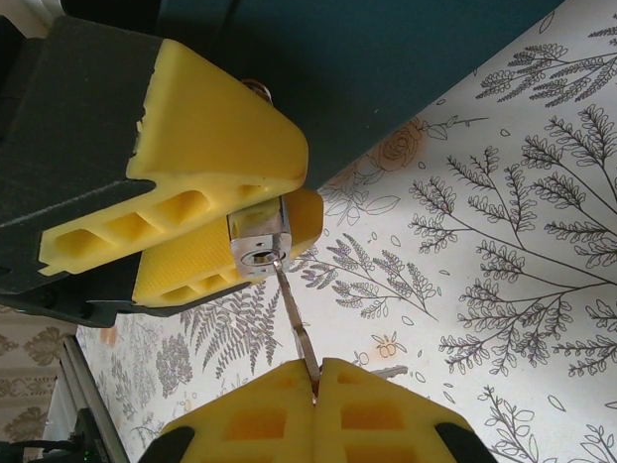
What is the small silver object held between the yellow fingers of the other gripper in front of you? It is a small padlock.
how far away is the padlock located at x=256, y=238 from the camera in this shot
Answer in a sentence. The padlock located at x=256, y=238 sits about 0.097 m away.
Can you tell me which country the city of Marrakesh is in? Marrakesh is in Morocco.
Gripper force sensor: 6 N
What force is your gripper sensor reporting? 6 N
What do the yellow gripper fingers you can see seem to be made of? Flexible plastic or rubber
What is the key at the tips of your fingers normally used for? Opening a lock
